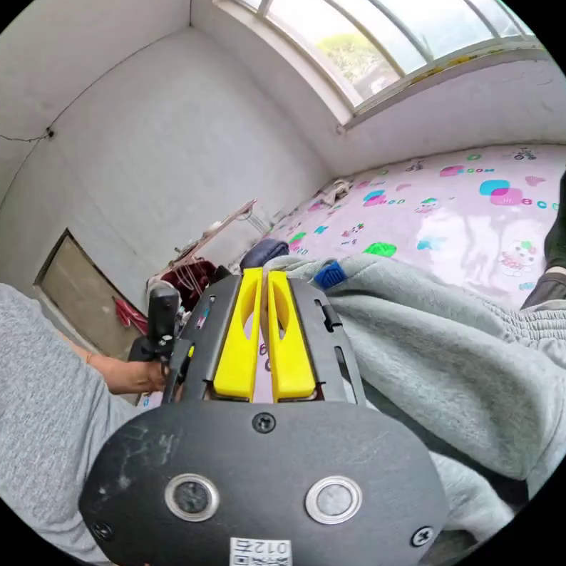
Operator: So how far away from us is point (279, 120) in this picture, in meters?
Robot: 1.310
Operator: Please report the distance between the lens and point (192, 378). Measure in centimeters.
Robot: 5.8
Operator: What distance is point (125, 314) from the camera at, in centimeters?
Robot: 127.0
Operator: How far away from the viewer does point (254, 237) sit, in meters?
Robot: 1.557
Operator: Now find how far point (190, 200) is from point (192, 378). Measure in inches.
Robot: 59.7
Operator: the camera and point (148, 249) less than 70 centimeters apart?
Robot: No.
